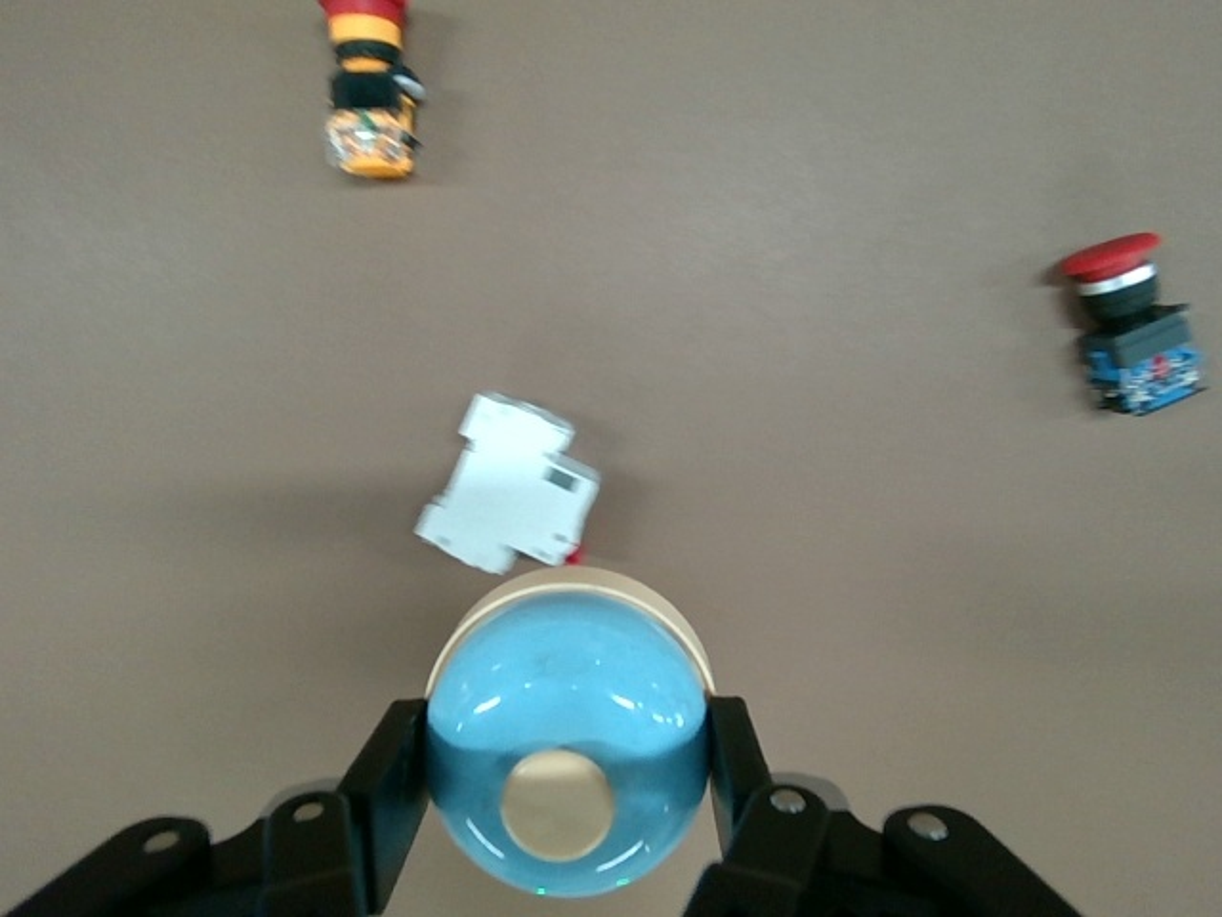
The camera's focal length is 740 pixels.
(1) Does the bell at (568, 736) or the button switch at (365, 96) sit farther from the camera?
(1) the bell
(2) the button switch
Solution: 2
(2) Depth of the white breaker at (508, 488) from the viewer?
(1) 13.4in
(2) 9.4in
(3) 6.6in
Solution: 1
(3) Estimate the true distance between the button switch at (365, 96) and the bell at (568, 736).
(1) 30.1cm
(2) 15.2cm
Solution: 1
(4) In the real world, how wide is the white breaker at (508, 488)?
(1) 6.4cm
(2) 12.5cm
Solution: 1
